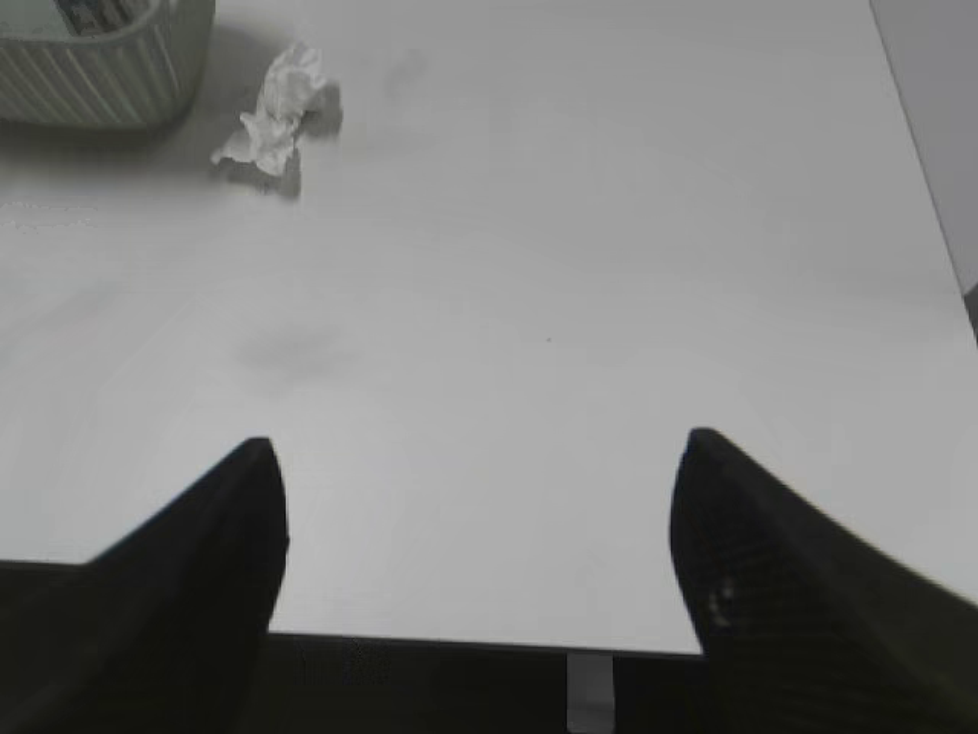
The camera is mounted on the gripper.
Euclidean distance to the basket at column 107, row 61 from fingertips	37.1cm
